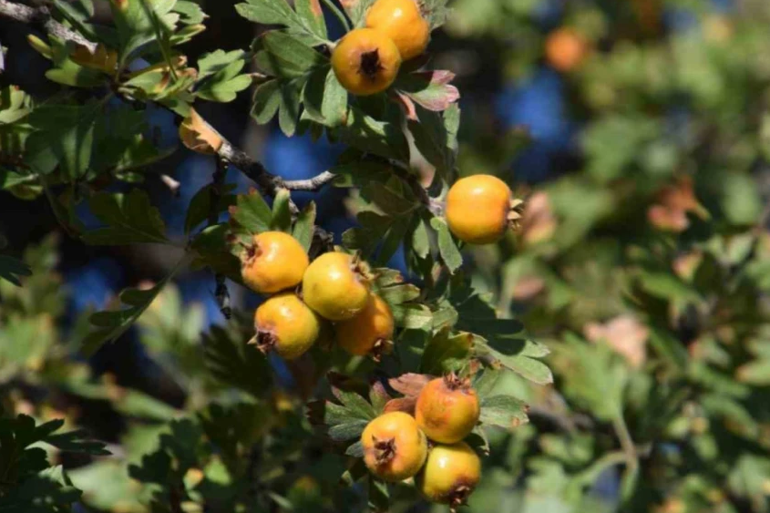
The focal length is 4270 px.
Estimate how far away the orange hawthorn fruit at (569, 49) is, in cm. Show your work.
Edges: (566, 27), (566, 71)
Actual size ≈ 2.5 cm
Size in pixels = 71 − 27 = 44 px
Distance = focal length × actual size ÷ size in pixels = 4270 × 2.5 ÷ 44 = 242.6 cm
